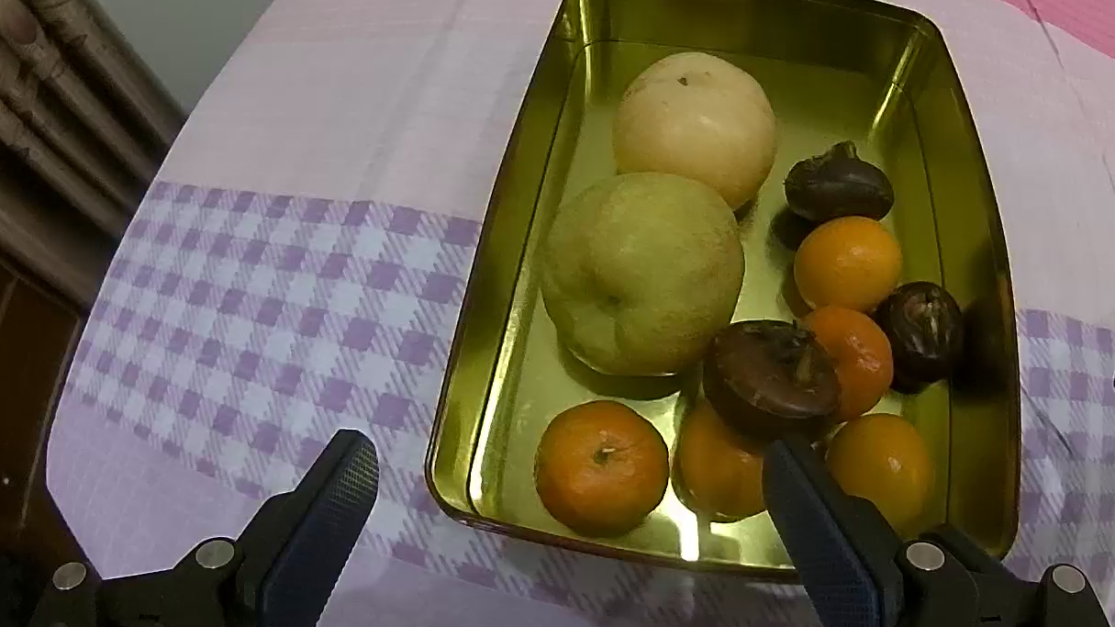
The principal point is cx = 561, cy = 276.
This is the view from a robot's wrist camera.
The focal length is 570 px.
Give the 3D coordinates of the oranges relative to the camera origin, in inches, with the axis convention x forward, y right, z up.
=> (6.1, 3.4, -0.9)
